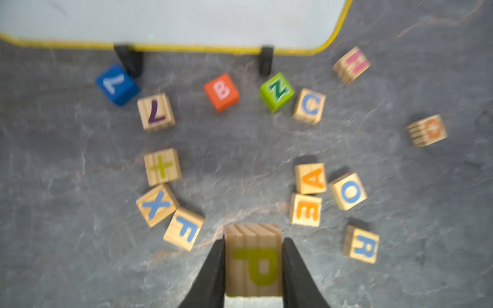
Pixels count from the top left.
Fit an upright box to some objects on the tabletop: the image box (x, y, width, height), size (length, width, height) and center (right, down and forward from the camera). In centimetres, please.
1. green letter block: [260, 72, 35, 41], [3.3, 3.0, 1.9], [3.5, -6.6, 20.4] cm

